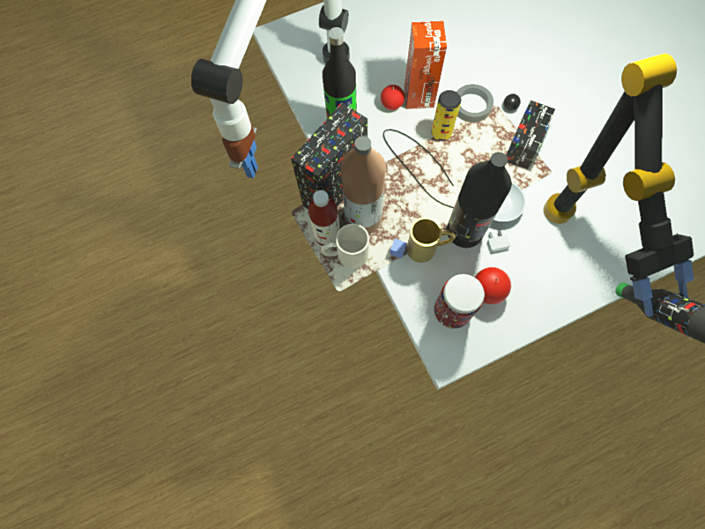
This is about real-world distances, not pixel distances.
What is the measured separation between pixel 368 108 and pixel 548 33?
552mm

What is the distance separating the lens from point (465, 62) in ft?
4.372

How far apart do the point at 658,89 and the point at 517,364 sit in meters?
1.351

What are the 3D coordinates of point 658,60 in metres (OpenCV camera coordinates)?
(0.471, -0.314, 0.761)

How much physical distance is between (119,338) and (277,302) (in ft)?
2.132

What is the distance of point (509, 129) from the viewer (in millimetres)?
1256

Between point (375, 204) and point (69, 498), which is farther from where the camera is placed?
point (69, 498)

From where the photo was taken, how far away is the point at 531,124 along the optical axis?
117.2cm

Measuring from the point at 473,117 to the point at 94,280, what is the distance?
5.539ft

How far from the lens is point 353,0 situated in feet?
4.645

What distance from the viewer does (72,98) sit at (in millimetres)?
2417

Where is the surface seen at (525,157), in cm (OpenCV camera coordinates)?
(41.2, -25.5, 117.8)

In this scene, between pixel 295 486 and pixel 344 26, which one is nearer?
pixel 344 26

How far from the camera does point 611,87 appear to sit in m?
1.294

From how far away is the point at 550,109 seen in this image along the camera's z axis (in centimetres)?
118.5

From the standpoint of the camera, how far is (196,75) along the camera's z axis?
75.7cm

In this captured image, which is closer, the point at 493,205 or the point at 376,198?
the point at 493,205
